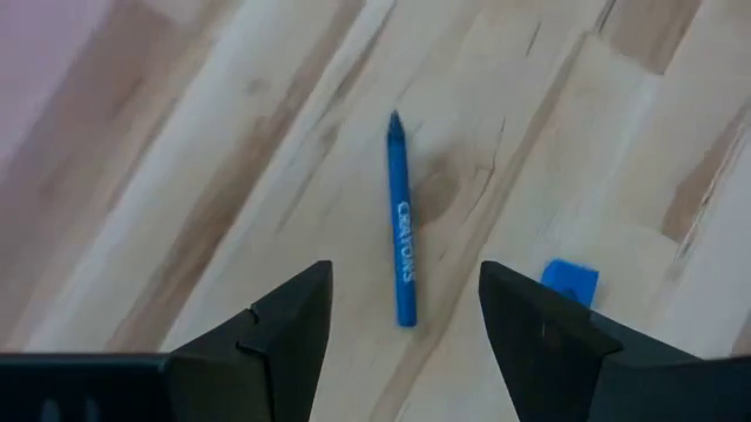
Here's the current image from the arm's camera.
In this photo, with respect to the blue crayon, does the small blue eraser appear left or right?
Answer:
right
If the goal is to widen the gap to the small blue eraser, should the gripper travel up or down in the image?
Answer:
up
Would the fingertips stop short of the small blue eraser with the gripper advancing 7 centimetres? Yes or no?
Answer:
no
